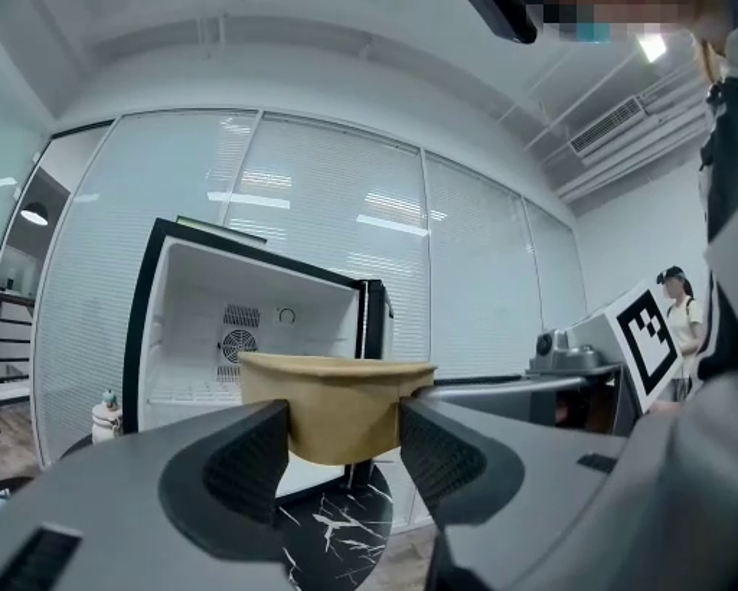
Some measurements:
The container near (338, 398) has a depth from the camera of 3.4 in.
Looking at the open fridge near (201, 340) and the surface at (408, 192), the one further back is the surface at (408, 192).
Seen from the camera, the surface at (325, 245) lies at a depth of 39.5 in.
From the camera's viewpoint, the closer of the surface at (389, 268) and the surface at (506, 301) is the surface at (389, 268).
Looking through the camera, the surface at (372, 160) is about 47.9 in away.
